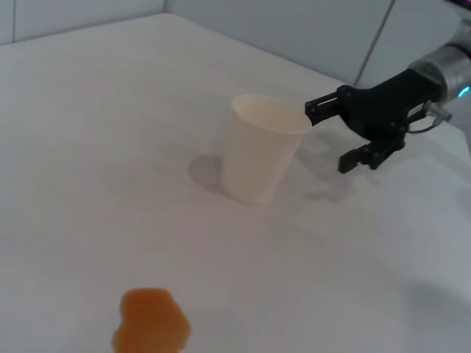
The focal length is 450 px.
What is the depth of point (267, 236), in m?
0.38
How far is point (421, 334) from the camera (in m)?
0.34
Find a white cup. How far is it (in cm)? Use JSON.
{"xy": [268, 129], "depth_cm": 36.1}
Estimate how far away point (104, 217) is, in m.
0.34
